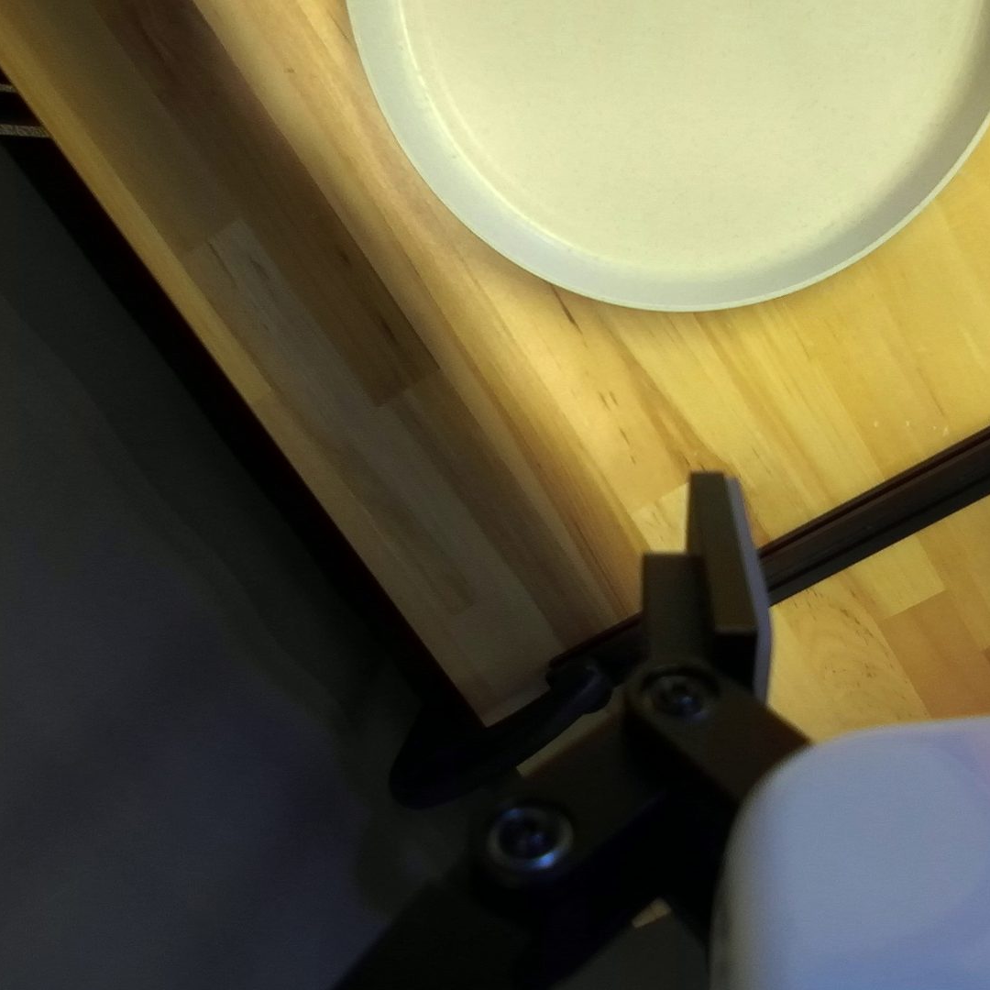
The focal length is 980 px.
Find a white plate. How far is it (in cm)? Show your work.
Pixel: (696, 137)
Edge pixels: (408, 155), (967, 155)
Apparent size = 967 - 408 = 559 px
Actual size ~ 21.3 cm
Depth = focal length * actual size / apparent size = 980 * 21.3 / 559 = 37.3 cm
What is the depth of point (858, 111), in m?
0.373
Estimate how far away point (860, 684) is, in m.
0.460
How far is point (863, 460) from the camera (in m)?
0.425
